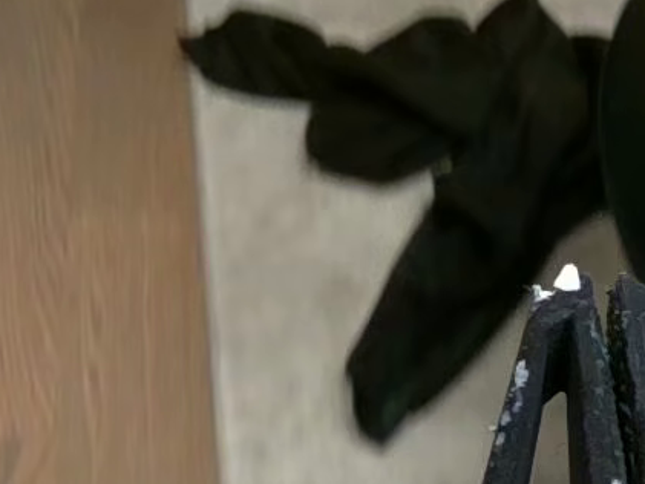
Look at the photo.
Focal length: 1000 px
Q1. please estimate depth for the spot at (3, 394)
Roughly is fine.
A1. 106cm.

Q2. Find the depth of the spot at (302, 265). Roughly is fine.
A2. The spot at (302, 265) sits about 113cm away.

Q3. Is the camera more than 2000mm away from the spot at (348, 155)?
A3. no

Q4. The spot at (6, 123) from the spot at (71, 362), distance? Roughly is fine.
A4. My estimate is 39cm.

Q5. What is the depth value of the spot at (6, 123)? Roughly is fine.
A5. 134cm.

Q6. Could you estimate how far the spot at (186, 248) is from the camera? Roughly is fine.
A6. Somewhere near 117cm.

